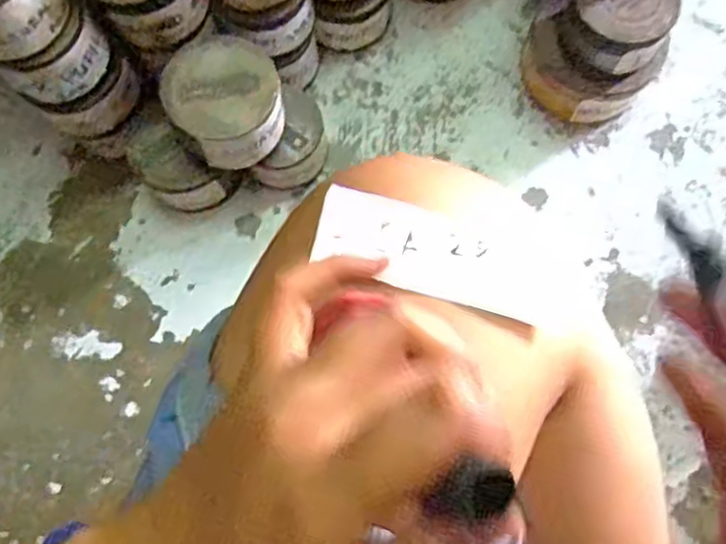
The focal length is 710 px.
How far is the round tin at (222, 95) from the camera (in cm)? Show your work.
Edge pixels: (222, 34), (222, 170)
Physical size: about 9.0 cm
Size in the image = 170 - 34 = 136 px
Depth = focal length * physical size / size in the image = 710 * 9.0 / 136 = 47.0 cm
